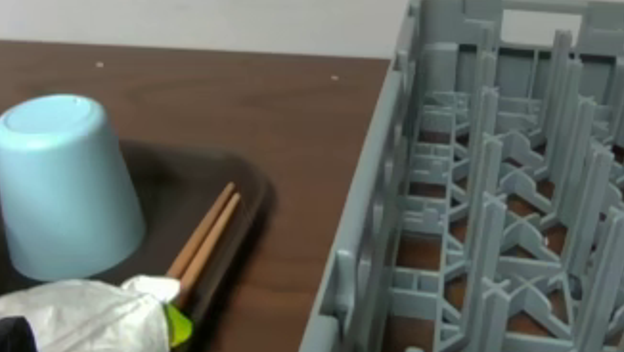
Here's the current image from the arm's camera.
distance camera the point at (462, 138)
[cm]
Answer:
46.5cm
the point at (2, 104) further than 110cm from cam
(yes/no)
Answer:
No
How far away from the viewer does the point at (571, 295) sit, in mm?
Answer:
324mm
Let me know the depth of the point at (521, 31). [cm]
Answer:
48.1cm
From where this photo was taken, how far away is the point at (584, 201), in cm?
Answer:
32.7cm
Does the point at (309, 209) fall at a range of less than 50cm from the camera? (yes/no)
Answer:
Yes
